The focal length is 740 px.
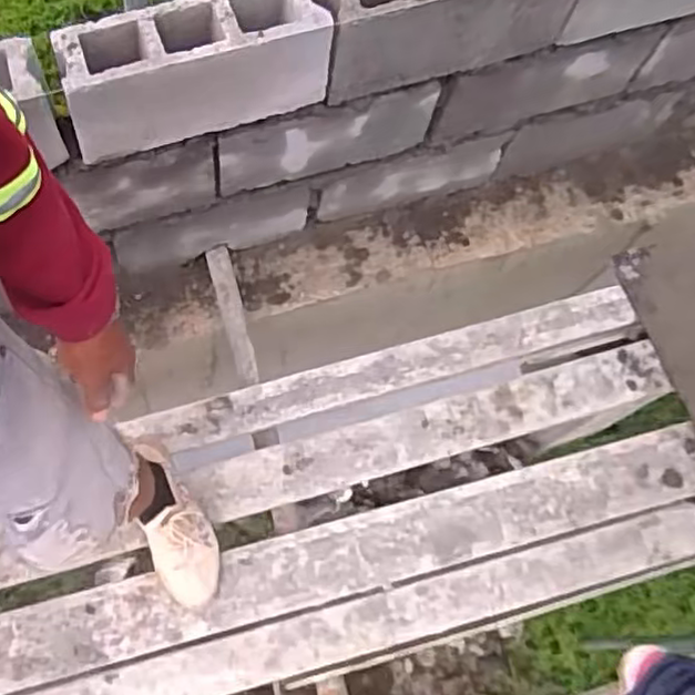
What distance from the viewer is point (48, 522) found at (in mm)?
731

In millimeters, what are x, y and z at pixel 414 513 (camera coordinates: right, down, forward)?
(103, 296, 1507)

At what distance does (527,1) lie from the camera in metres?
1.220

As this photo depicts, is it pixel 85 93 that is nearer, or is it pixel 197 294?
pixel 85 93

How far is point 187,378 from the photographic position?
6.001ft

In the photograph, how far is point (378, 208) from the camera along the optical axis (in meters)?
1.762

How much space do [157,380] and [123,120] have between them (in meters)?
0.889

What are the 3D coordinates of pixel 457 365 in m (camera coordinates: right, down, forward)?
(0.198, 0.023, 1.569)

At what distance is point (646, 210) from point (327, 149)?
3.032ft

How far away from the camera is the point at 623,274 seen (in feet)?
5.653

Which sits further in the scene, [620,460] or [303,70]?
[620,460]

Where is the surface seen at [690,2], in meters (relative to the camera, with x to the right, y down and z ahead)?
(0.608, -0.638, 1.429)

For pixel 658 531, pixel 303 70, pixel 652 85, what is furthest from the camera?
pixel 652 85

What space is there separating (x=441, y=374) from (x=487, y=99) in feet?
1.811

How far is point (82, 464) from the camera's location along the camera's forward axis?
0.730 m

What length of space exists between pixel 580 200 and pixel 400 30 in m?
0.953

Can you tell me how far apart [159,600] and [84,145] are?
31.76 inches

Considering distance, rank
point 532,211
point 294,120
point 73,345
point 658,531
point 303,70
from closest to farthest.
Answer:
point 73,345
point 303,70
point 294,120
point 658,531
point 532,211

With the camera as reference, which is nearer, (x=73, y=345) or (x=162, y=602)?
(x=73, y=345)

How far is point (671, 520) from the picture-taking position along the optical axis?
1.583m

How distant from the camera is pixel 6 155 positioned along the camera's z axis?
12.94 inches

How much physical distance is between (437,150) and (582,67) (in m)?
0.311

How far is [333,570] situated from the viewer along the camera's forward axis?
4.676 ft
